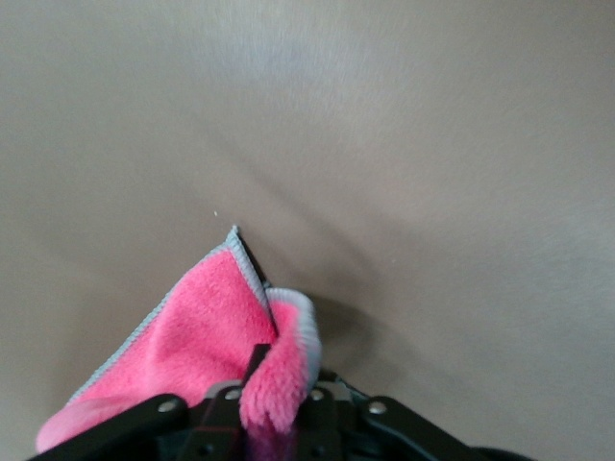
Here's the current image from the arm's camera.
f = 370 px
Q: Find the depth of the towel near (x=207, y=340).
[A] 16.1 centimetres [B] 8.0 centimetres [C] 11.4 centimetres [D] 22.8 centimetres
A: [A] 16.1 centimetres
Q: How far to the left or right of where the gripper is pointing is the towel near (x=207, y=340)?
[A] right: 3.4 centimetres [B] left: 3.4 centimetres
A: [B] left: 3.4 centimetres
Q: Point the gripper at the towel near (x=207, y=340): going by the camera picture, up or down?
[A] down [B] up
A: [B] up
